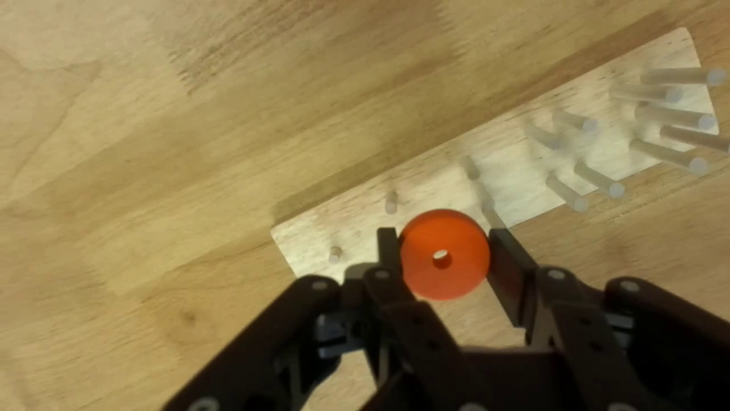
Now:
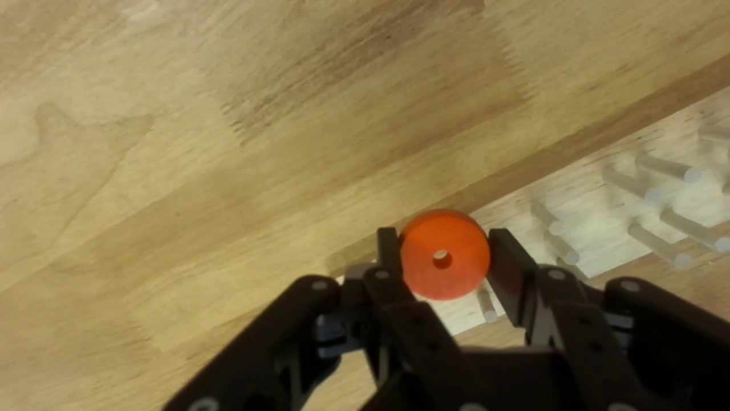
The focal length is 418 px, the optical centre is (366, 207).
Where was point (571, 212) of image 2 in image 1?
[494, 164]
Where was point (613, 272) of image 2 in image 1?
[534, 223]
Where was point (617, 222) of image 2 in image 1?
[536, 174]
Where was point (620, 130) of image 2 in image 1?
[543, 88]
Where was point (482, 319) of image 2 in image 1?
hidden
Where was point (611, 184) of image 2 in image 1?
[531, 138]
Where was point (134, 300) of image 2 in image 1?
[88, 245]
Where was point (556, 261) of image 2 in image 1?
[484, 211]
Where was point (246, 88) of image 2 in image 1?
[192, 37]
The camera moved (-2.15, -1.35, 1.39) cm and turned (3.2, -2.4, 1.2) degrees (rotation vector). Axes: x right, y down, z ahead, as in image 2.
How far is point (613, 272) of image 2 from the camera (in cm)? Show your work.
In image 1: (534, 223)
Lens distortion: small
Without the rotation = (534, 223) rotated by (-3.2, 2.4, -1.2) degrees = (556, 243)
Shift in x = 556 - 613 = -57 px
Pixels from centre = 556 - 366 = 190 px
Depth = (focal length * move right - pixels from centre * move ahead) / shift = (418 * (-2.15) - 190 * 1.39) / (-57) = (-898.7 - 264.1) / (-57) = -1162.8 / (-57) = 20.4 cm
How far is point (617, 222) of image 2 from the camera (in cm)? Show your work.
In image 1: (536, 174)
Lens distortion: small
Without the rotation = (536, 174) rotated by (-3.2, 2.4, -1.2) degrees = (556, 193)
Shift in x = 556 - 617 = -61 px
Pixels from centre = 556 - 366 = 190 px
Depth = (focal length * move right - pixels from centre * move ahead) / shift = (418 * (-2.15) - 190 * 1.39) / (-61) = (-898.7 - 264.1) / (-61) = -1162.8 / (-61) = 19.1 cm
